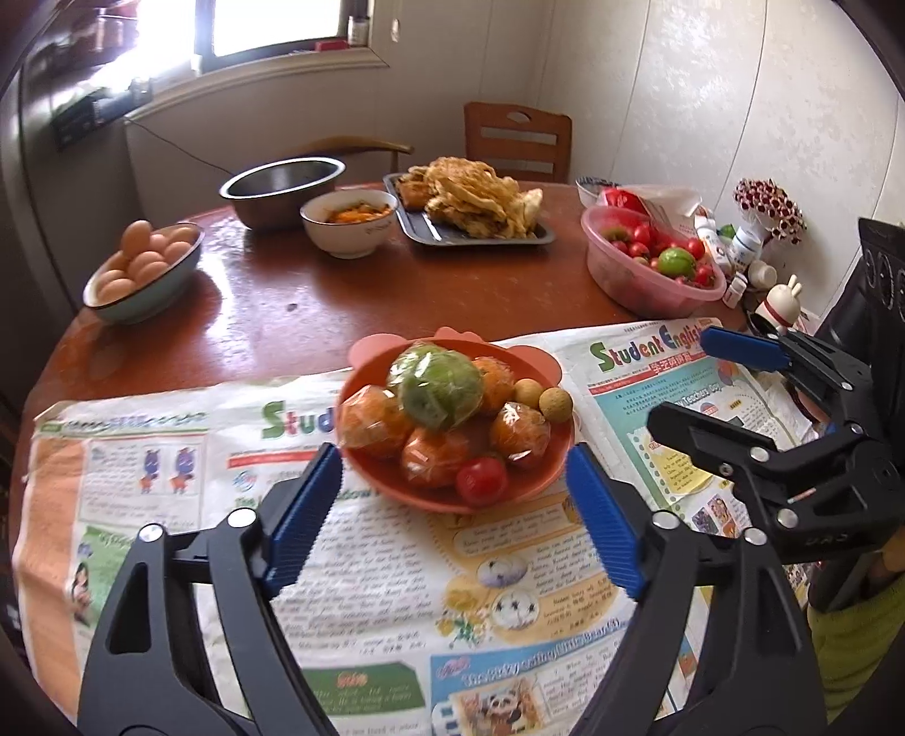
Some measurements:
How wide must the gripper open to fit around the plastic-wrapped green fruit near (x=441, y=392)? That'd be about 4.5 cm.
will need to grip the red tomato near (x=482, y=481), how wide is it It measures about 2.8 cm.
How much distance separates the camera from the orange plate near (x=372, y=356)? 24.7 cm.
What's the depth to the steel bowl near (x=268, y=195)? About 35.1 cm.
